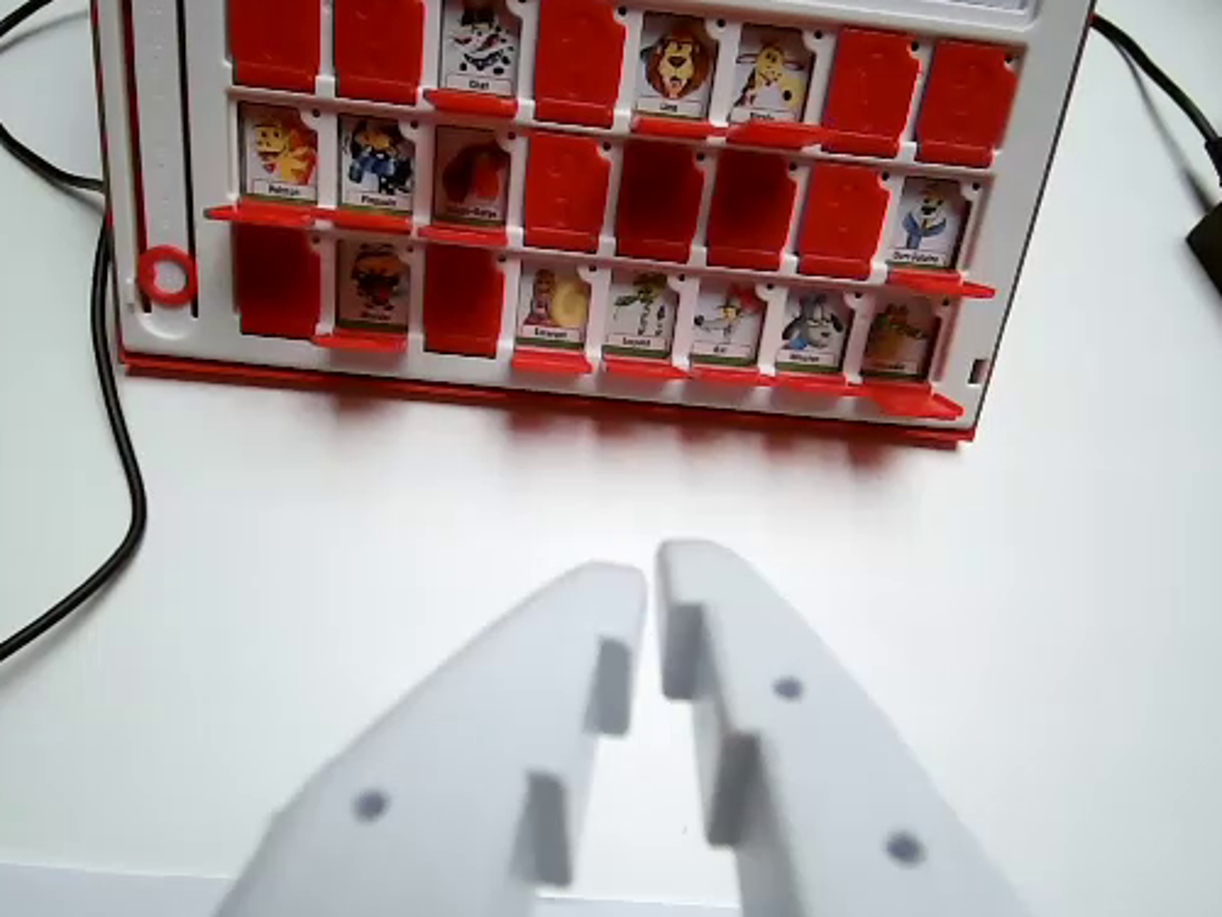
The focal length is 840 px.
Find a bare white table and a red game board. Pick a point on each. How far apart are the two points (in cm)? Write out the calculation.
Bare white table: at (1044, 632), depth ≈ 29.3 cm
Red game board: at (580, 167), depth ≈ 27.8 cm
Gap across the image ≈ 22.3 cm
Depth gap = 29.3 - 27.8 = 1.5 cm
Straight-line distance = √(gap across the image² + depth gap²) = √(22.3² + 1.5²) = 22.4 cm
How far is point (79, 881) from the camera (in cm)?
23.0
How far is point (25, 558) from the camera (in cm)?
26.8
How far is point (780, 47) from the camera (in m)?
0.268
